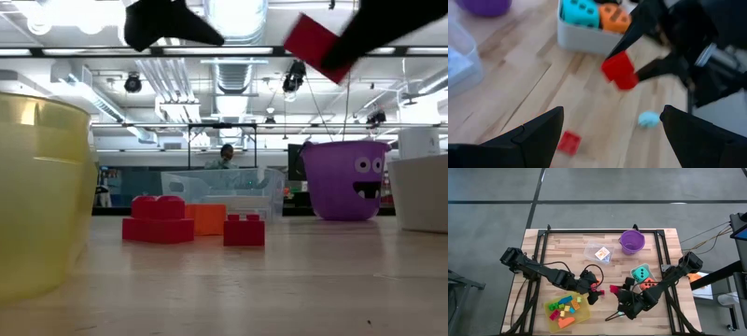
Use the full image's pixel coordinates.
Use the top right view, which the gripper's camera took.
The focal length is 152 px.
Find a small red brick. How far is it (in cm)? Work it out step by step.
Position in the image: (569, 141)
Opposite edges: (564, 153), (574, 134)
Apparent span = sqrt((574 - 564)^2 + (153 - 134)^2) = 21 px
Real span ≈ 3.4 cm
Distance from the camera = focal length * real span / apparent span = 152 * 3.4 / 21 = 24.6 cm
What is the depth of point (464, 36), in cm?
30.6
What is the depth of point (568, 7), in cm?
33.0
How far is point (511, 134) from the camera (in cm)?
6.6
